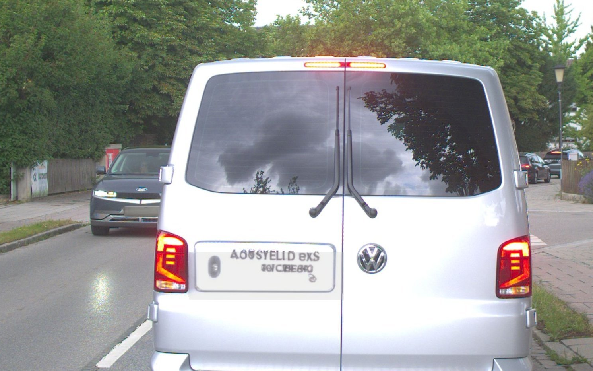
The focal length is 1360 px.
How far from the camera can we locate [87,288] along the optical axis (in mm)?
14894

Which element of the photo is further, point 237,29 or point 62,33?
point 237,29

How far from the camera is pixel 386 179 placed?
6.22 metres

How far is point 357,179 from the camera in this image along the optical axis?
6275 mm

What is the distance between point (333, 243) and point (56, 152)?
32.0m

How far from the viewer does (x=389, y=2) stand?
261ft

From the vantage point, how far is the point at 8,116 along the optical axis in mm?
35275

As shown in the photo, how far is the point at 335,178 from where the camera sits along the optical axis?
20.2 feet

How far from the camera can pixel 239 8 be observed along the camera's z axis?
51905 millimetres

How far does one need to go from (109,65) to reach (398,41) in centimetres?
4090

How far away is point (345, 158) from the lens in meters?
6.17

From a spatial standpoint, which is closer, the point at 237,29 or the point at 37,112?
the point at 37,112

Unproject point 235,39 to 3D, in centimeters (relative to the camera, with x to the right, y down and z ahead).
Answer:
(-222, -524, 4945)

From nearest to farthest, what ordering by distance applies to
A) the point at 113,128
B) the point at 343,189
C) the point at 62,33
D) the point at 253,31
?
1. the point at 343,189
2. the point at 62,33
3. the point at 113,128
4. the point at 253,31

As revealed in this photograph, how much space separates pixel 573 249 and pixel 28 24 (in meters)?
19.3

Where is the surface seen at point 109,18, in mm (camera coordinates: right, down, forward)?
(-5501, -4873, 40034)

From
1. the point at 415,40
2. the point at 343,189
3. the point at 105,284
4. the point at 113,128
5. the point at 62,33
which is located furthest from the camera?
the point at 415,40

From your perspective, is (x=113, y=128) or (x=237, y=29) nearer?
(x=113, y=128)

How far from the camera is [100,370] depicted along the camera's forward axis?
9447mm

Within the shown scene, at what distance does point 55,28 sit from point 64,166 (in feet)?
17.1

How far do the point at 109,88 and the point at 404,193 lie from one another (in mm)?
37948

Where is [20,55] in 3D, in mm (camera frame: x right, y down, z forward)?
(-6918, -3245, 34226)

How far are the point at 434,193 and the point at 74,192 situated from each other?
116 ft
